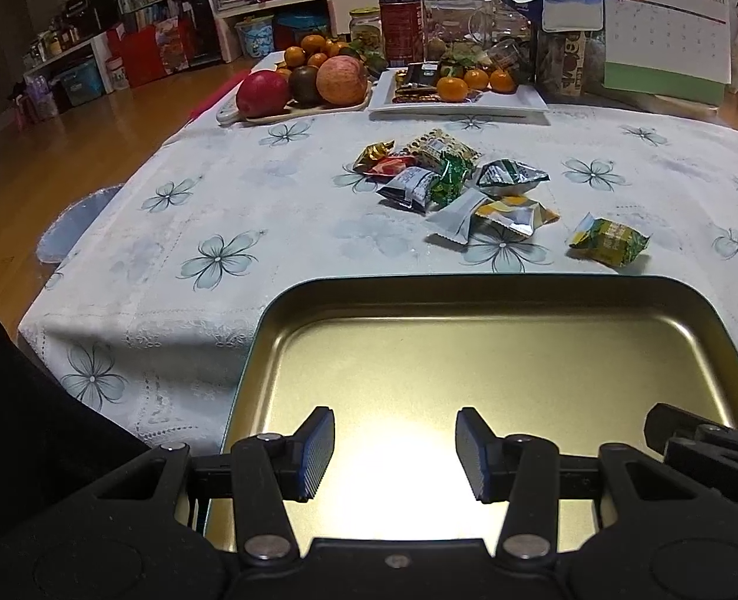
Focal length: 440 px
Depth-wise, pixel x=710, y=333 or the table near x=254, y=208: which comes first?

Pixel x=710, y=333.

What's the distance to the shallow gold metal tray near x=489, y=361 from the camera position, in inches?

Approx. 10.6in.

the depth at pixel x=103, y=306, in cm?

Approx. 36.2cm.

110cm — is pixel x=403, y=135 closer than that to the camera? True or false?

True.

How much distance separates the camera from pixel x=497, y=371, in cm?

Approx. 26.3cm.

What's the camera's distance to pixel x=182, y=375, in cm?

Approx. 34.6cm.

